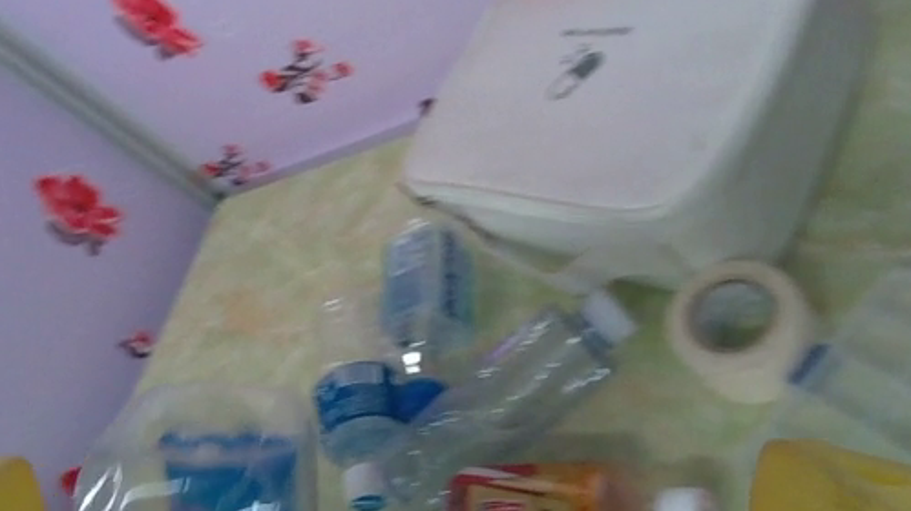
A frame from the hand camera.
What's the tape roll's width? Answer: approx. 6.6 cm
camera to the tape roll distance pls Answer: approx. 36.0 cm
